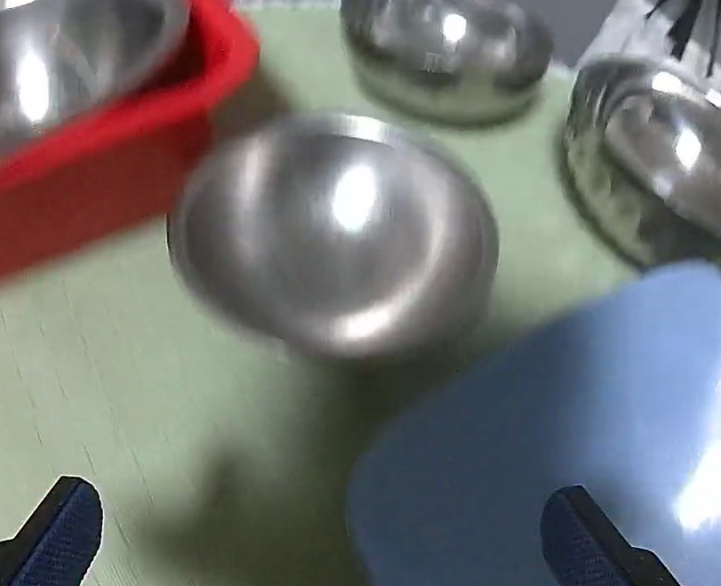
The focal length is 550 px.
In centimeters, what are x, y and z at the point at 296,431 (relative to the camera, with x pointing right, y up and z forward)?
(-2.8, -6.1, 23.3)

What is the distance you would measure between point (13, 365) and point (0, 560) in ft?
0.669

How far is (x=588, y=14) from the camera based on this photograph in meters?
0.757

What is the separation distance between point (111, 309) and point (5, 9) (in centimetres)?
22.7

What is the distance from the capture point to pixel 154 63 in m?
0.233

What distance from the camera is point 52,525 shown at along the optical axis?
0.250ft

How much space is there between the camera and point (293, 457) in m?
0.227

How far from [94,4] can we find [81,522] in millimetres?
322

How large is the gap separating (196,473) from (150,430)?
0.029 m

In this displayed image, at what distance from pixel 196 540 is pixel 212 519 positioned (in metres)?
0.011

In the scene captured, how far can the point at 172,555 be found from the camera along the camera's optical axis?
0.644ft

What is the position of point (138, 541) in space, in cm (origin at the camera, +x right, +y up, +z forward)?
(-9.1, -10.3, 19.7)

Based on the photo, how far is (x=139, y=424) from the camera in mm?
226

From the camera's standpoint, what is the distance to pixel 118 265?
269 millimetres

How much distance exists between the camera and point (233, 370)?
9.66 inches

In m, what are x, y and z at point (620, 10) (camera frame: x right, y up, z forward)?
(0.384, 0.413, 0.656)

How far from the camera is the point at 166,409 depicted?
23.1 centimetres

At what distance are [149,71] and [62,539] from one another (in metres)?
0.219
